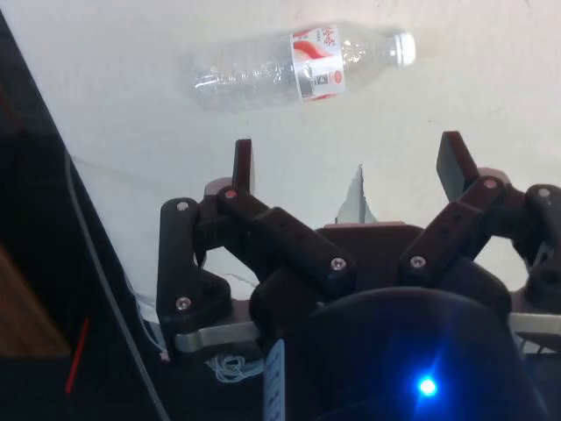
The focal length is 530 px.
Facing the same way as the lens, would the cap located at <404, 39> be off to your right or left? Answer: Right
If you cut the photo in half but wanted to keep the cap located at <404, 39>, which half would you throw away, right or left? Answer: Left
